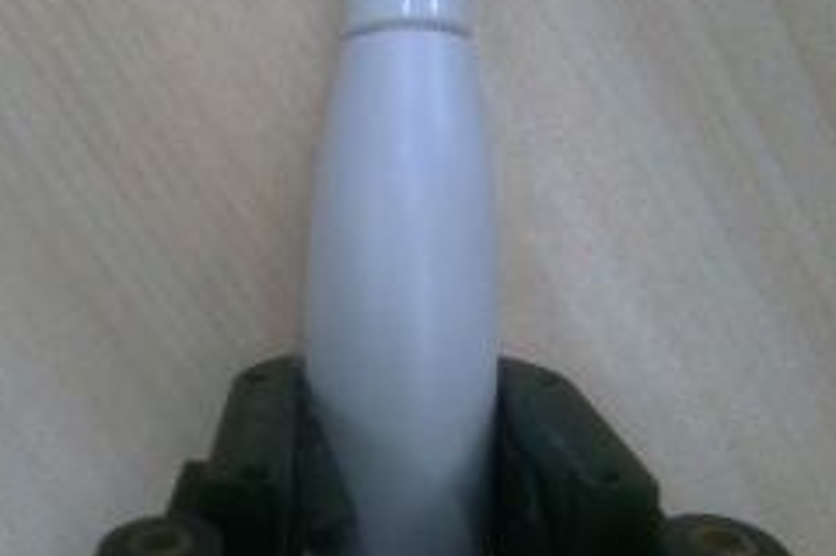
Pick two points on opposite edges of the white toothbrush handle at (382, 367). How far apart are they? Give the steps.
Actual size ≈ 2.1 cm
Edges: (306, 367), (494, 367)
Apparent size = 494 - 306 = 188 px
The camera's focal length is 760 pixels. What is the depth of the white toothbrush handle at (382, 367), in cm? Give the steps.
Depth = focal length · actual size / apparent size = 760 · 2.1 / 188 = 8.5 cm
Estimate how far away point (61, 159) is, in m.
0.110
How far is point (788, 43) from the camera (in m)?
0.109
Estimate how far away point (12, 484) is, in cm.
11.8
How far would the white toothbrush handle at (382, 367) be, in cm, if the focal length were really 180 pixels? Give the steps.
Depth = focal length · actual size / apparent size = 180 · 2.1 / 188 = 2.0 cm
